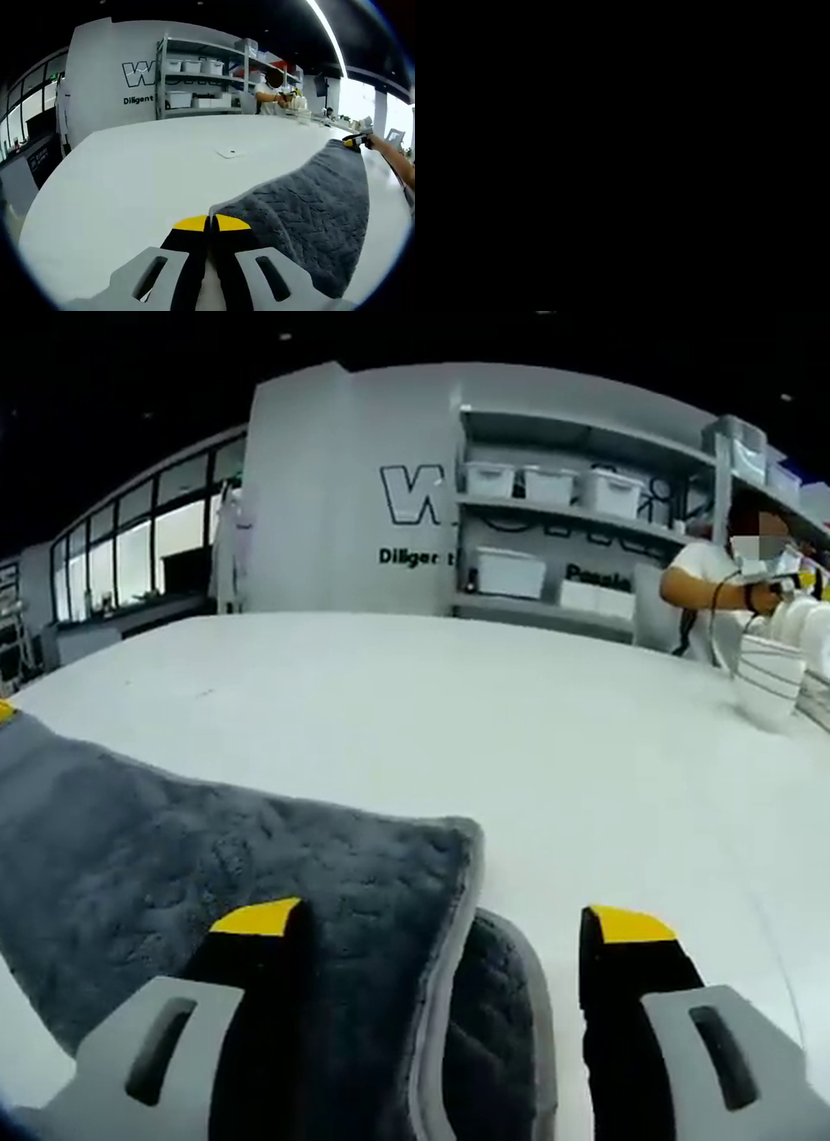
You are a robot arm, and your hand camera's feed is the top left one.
* **camera depth of the white table near column 130, row 181:** 19 cm
* **depth reading for the person near column 272, row 98:** 126 cm
* **depth reading for point column 206, row 152:** 31 cm
* **direct distance the white table near column 130, row 181–the person near column 272, row 98:** 147 cm
